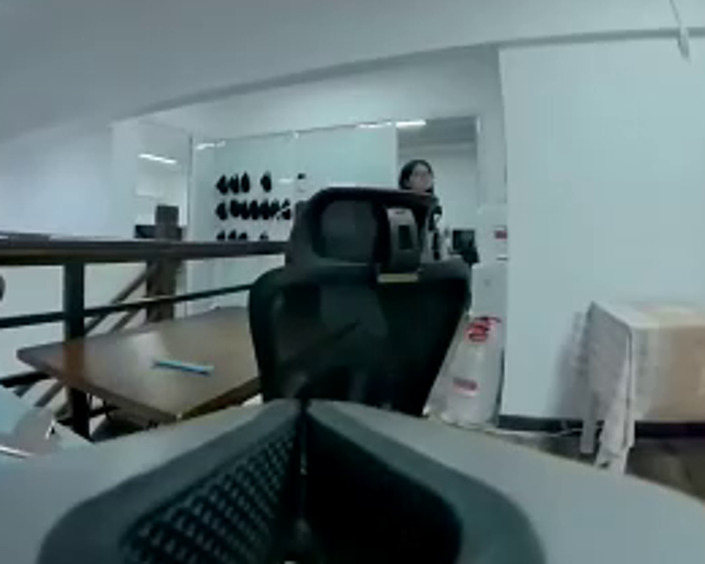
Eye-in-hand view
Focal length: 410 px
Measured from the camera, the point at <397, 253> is 29.3 in away.
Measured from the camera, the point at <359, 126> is 175.3 in away.
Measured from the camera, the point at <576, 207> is 76.2 in away.
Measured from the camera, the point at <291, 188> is 188.8 in away.
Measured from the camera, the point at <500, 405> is 86.0 in away.
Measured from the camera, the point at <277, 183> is 191.2 in away.
